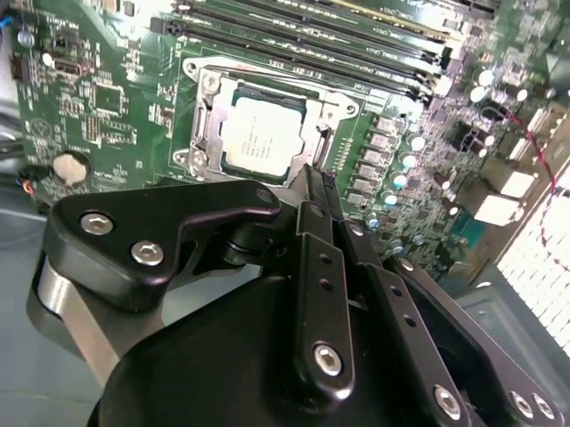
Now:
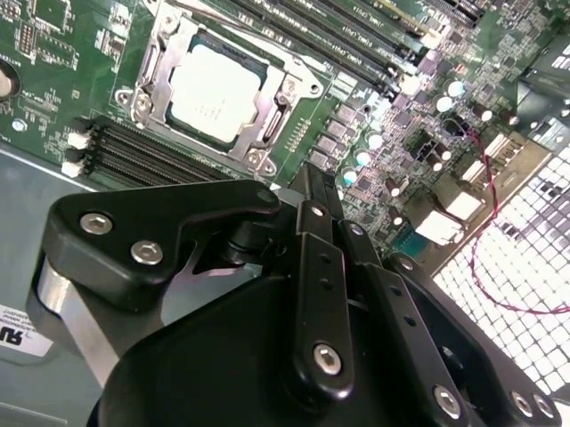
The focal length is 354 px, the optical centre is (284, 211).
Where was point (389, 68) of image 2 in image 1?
[418, 75]
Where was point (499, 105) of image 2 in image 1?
[531, 81]
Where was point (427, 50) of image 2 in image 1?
[451, 49]
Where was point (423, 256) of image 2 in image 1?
[486, 238]
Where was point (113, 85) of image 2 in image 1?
[170, 149]
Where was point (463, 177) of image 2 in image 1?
[510, 157]
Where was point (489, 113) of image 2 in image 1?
[524, 92]
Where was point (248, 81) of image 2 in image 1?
[291, 117]
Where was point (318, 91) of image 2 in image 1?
[354, 110]
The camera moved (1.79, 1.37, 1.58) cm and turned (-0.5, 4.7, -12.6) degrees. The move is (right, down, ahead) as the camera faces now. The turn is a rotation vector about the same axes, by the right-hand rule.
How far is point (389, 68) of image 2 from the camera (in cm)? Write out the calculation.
In image 1: (418, 75)
Lens distortion: small
Without the rotation = (418, 75) rotated by (0.5, -4.7, 12.6) degrees = (412, 104)
Disparity in y = 104 - 68 = 36 px
Pixels from centre = 104 - 211 = -107 px
Depth = (focal length * move down - pixels from centre * move ahead) / disparity = (354 * 1.37 - (-107) * 1.58) / 36 = (484.98 - (-169.06)) / 36 = 654.04 / 36 = 18.2 cm
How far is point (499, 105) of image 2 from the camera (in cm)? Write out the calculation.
In image 1: (531, 81)
Lens distortion: small
Without the rotation = (531, 81) rotated by (0.5, -4.7, 12.6) degrees = (512, 136)
Disparity in y = 136 - 105 = 31 px
Pixels from centre = 136 - 211 = -75 px
Depth = (focal length * move down - pixels from centre * move ahead) / disparity = (354 * 1.37 - (-75) * 1.58) / 31 = (484.98 - (-118.5)) / 31 = 603.48 / 31 = 19.5 cm
